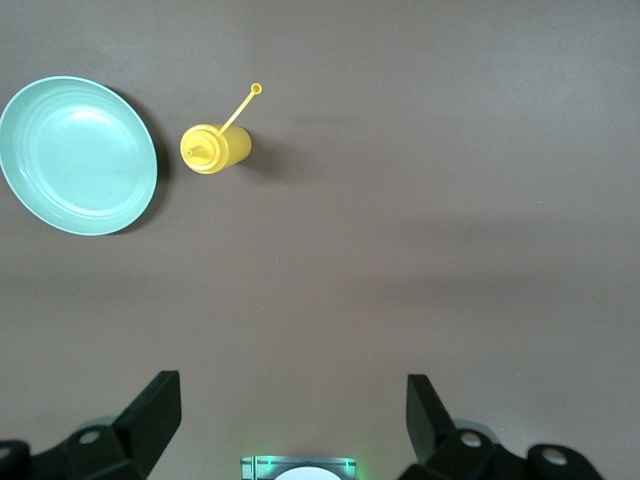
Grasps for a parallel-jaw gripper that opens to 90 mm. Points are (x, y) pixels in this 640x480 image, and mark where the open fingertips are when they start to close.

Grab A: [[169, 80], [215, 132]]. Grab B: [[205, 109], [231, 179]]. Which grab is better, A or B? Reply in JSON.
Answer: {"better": "B", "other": "finger_hits_object"}

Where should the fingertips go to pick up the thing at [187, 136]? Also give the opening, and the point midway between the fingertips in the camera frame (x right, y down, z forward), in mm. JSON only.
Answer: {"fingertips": [[205, 112], [228, 178]], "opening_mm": 68, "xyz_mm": [-106, -96, 390]}

